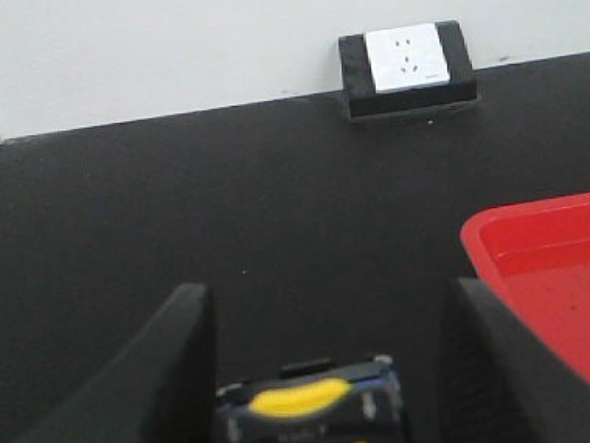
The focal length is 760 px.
The spot at pixel column 124, row 429 or the spot at pixel column 199, row 255: which one is farther away from the camera?
The spot at pixel column 199, row 255
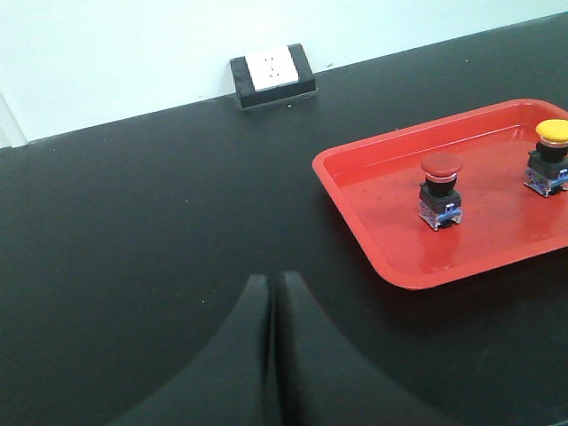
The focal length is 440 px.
The spot at pixel column 347, row 169 or the spot at pixel column 322, row 280: which one is farther away from the camera?
The spot at pixel column 347, row 169
